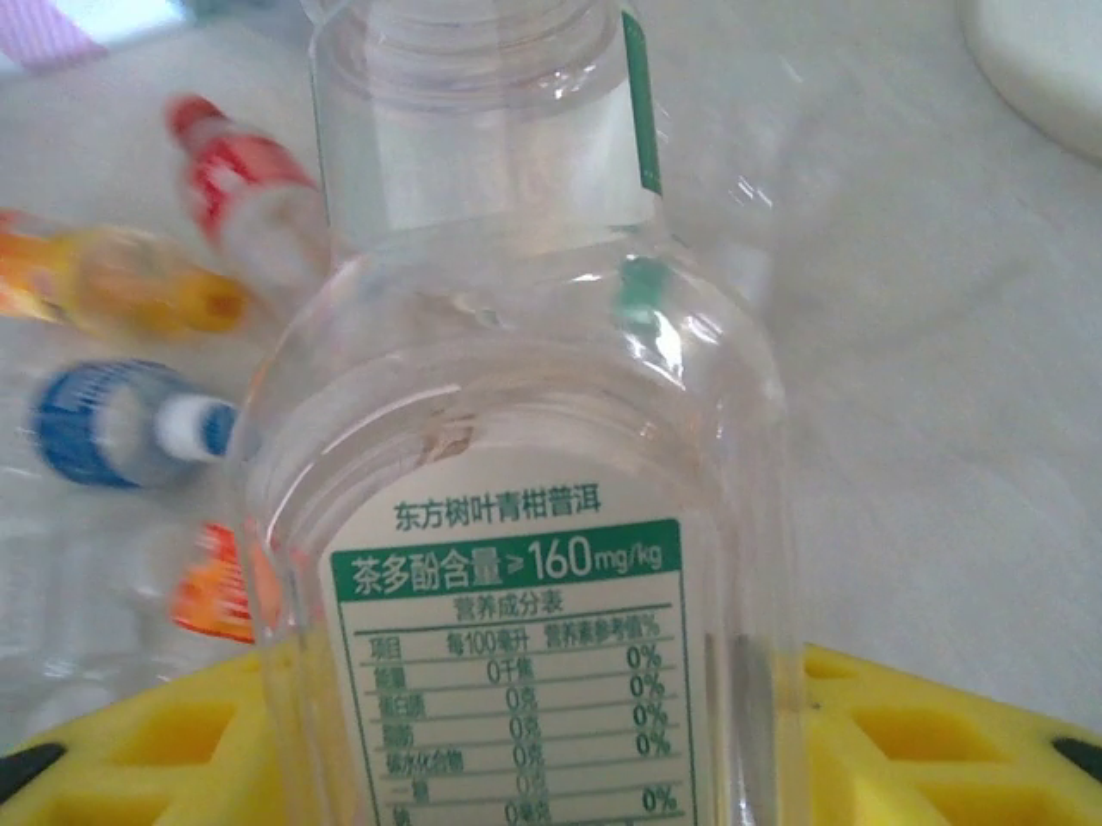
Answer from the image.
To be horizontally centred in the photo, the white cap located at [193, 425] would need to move right.
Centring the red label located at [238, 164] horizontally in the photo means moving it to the right.
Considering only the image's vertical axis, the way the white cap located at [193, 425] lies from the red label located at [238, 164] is down.
